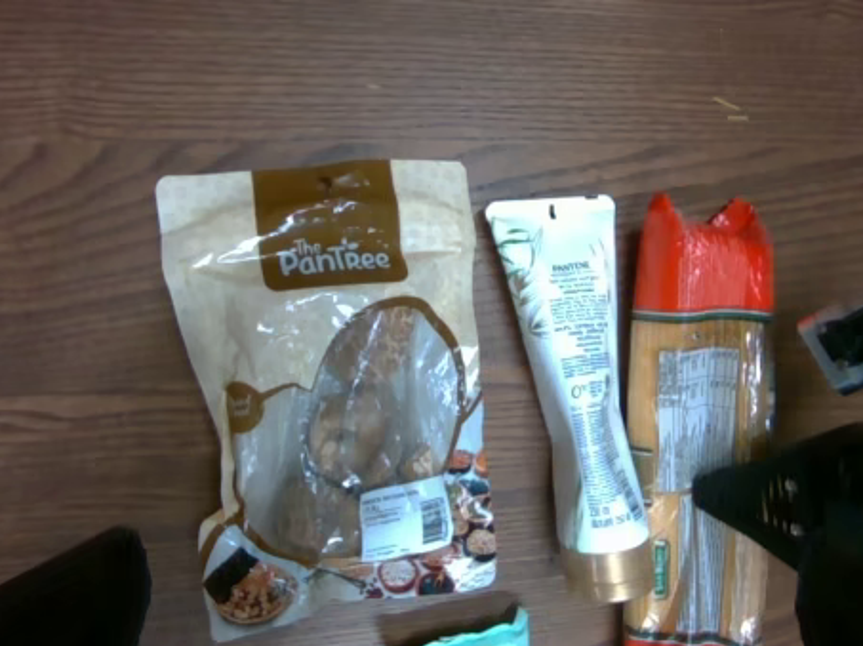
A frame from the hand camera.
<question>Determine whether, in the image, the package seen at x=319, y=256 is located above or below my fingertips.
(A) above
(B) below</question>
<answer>A</answer>
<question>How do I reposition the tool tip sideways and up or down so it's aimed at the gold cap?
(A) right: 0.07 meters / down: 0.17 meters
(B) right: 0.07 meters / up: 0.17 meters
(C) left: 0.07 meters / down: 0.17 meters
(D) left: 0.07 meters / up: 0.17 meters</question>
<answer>A</answer>
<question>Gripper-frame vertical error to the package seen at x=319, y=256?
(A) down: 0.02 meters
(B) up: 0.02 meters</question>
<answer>A</answer>
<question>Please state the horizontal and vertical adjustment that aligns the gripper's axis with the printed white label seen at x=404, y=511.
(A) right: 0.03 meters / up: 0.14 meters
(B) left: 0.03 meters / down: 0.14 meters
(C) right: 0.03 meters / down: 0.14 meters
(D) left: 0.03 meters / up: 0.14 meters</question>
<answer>B</answer>
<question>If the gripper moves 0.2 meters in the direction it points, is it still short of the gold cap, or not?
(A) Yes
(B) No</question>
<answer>B</answer>
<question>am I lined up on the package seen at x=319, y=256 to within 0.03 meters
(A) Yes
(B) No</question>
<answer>B</answer>
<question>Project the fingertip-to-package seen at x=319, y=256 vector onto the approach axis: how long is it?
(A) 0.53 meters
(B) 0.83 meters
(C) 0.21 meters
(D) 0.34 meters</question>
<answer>C</answer>
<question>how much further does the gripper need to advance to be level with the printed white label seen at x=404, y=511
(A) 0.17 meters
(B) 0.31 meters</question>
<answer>A</answer>
